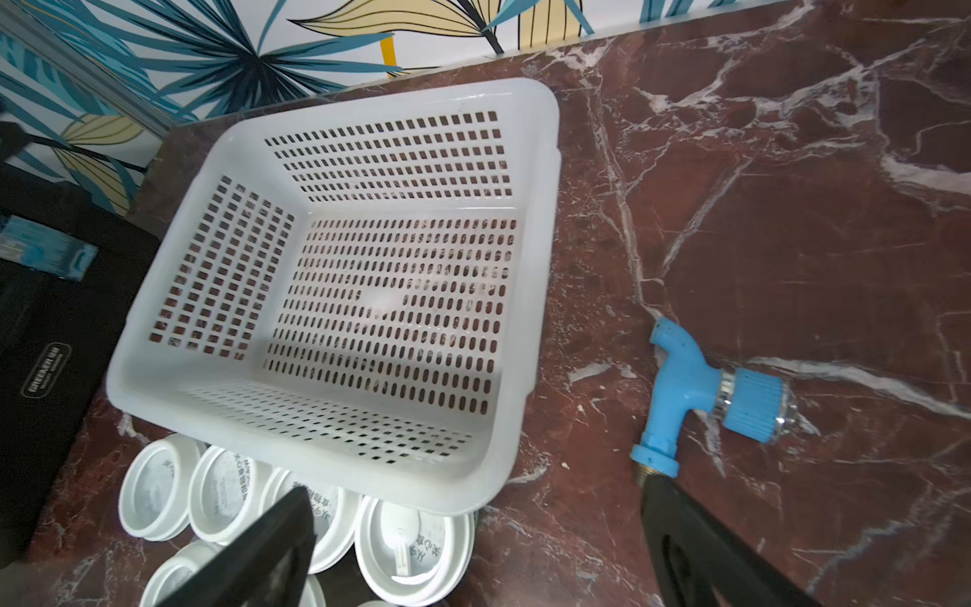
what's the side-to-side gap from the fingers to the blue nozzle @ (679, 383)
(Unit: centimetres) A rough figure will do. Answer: right 13 cm
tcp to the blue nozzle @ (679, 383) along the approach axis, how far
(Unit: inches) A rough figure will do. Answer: 5 in
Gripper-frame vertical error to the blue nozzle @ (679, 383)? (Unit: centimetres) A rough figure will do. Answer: down 6 cm
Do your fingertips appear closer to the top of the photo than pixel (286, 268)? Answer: no
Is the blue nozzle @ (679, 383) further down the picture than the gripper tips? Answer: no
